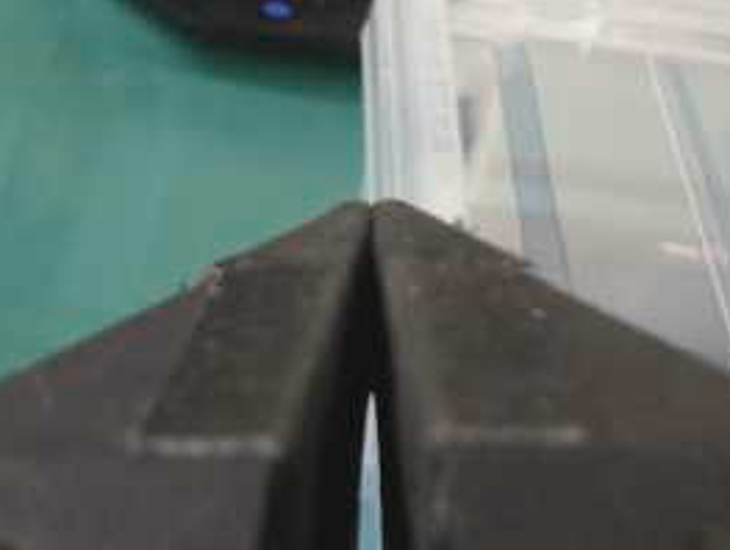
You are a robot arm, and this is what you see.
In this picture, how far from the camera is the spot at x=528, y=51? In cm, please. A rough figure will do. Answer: 51
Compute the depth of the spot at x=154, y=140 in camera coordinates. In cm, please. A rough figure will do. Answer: 73
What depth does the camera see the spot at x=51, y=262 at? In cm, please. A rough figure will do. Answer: 65
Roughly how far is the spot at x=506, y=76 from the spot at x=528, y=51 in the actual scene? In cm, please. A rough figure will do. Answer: 1
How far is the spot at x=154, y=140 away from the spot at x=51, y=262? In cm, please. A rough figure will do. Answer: 10
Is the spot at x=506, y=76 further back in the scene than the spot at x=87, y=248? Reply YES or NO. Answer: NO
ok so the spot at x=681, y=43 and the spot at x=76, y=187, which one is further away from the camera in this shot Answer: spot at x=76, y=187
